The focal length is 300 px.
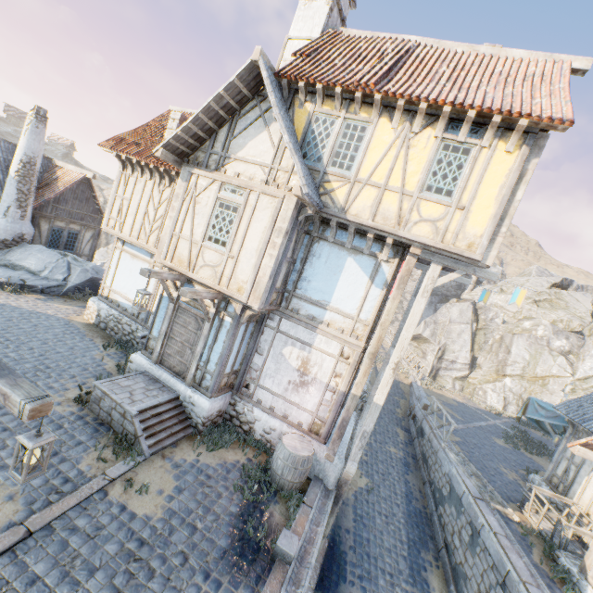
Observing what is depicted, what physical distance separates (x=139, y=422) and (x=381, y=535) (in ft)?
30.5

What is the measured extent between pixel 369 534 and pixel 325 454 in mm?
5089

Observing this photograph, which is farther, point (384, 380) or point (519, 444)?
point (519, 444)

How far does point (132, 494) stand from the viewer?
6.00 m

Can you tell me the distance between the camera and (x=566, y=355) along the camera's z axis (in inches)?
1209

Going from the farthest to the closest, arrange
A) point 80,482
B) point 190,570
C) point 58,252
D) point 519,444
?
1. point 519,444
2. point 58,252
3. point 80,482
4. point 190,570

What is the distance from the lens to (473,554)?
9.16 m

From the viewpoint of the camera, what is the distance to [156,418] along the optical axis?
7.64 metres

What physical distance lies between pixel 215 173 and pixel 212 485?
8.18 metres

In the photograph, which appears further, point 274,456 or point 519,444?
point 519,444

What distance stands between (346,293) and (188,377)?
5.20 meters

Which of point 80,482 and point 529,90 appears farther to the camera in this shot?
point 529,90

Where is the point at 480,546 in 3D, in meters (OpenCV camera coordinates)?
(5.61, 7.61, 9.04)

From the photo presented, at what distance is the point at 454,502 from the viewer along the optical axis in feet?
36.0

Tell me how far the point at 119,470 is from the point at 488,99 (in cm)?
1138

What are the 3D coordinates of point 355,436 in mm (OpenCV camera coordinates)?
(1839, 4387, 9266)

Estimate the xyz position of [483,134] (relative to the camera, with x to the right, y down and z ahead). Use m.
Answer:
(4.17, -3.61, 6.63)

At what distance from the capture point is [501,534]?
8.73 meters

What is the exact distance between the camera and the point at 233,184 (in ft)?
26.7

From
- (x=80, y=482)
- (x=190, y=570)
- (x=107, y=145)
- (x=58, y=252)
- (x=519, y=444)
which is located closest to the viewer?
(x=190, y=570)

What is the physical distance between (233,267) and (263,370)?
3244mm

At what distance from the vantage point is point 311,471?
8305 millimetres

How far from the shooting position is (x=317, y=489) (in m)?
7.75
